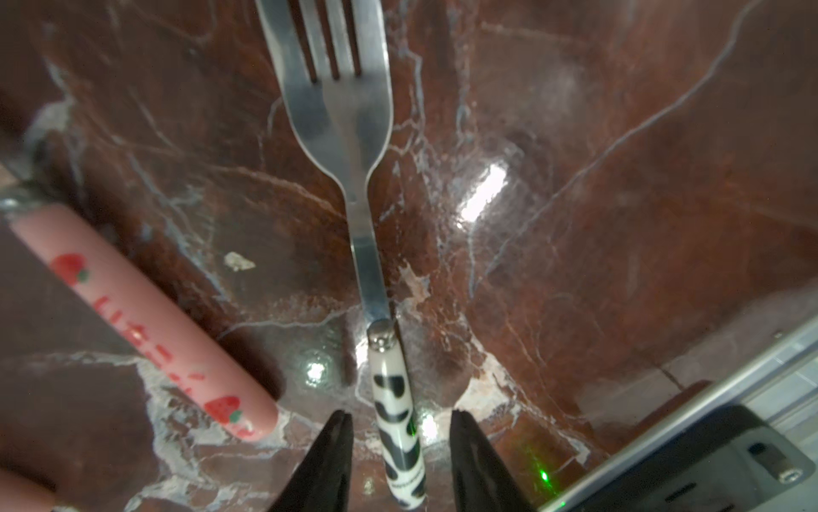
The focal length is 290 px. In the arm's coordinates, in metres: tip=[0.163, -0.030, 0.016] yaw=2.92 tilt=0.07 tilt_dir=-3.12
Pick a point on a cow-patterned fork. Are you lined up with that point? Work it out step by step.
Cow-patterned fork: pixel (354, 186)
Going straight down, the gripper lands at: (403, 417)
Gap right in the picture ≈ -0.013 m
Gap up in the picture ≈ 0.070 m
Picture right, in the arm's axes = (cos(yaw), sin(yaw)) = (cos(2.92), sin(2.92)) = (-0.976, 0.220)
Picture up, in the arm's axes = (-sin(yaw), cos(yaw)) = (-0.220, -0.976)
Move = gap right × picture right + gap up × picture up = -0.013 × (-0.976, 0.220) + 0.070 × (-0.220, -0.976) = (-0.003, -0.071) m
New position = tip + move = (0.163, -0.030) + (-0.003, -0.071) = (0.160, -0.101) m
Length of the move = √((-0.003)² + (-0.071)²) = 0.071 m
Lined up (within 0.02 m)? 0.071 ≥ 0.02, so no
